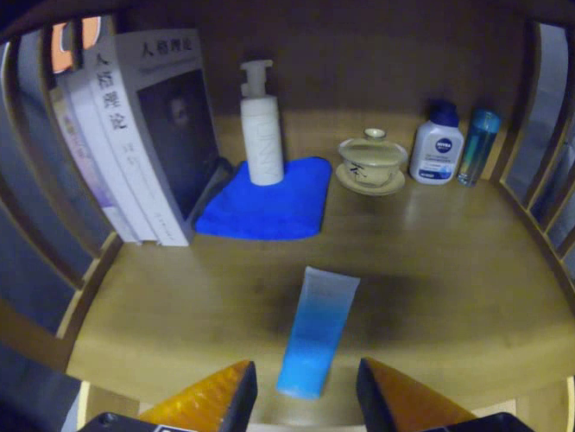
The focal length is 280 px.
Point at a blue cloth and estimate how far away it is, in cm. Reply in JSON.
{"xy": [254, 212], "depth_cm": 28.3}
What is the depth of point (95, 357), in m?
0.178
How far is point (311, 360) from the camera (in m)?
0.165
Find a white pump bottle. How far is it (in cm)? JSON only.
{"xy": [257, 104], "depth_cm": 25.5}
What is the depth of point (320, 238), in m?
0.282
